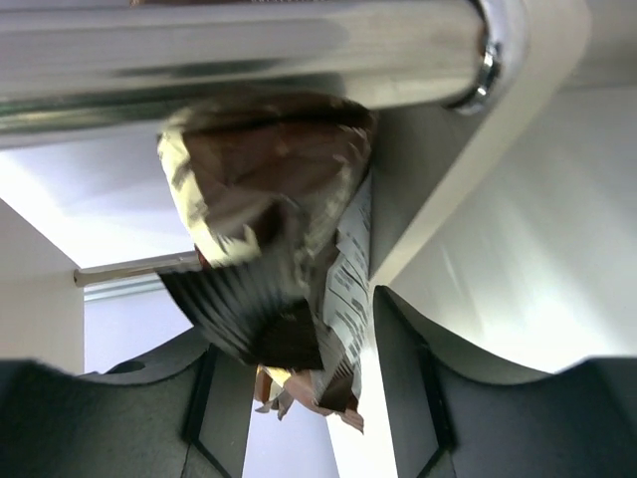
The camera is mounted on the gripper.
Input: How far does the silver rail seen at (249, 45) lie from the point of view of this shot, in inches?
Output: 3.0 inches
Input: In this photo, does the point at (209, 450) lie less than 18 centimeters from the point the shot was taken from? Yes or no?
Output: Yes
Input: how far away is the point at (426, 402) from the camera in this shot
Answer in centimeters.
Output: 7.6 centimeters
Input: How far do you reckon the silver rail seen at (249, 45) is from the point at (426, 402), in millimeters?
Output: 78 millimeters
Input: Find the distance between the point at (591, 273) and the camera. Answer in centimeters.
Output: 14.8 centimeters
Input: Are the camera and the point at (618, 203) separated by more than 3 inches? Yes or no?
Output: Yes
